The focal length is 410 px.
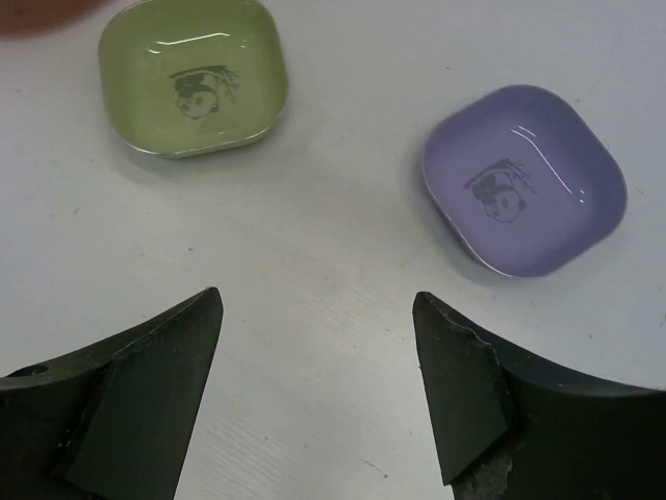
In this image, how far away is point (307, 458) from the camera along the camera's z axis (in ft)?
0.954

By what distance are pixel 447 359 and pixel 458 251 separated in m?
0.237

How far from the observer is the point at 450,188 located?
1.122 feet

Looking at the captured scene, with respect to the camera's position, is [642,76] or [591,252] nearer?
[591,252]

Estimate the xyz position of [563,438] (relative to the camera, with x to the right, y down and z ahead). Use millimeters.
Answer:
(31, 24, 54)

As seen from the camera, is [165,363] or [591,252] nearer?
[165,363]

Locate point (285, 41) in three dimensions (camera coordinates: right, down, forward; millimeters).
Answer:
(-44, -197, 371)

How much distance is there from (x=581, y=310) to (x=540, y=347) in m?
0.047

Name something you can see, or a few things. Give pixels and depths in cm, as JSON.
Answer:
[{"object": "green plate", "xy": [193, 73], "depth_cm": 35.6}]

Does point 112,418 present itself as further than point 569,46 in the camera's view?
No

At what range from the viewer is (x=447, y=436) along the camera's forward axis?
10.8 cm

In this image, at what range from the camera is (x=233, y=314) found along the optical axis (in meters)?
0.313

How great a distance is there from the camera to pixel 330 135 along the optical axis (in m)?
0.351

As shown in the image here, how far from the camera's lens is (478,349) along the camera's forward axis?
91 mm

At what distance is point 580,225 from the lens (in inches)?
12.90

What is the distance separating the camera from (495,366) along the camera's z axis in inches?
3.22

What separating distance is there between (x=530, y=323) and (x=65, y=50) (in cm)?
46.1
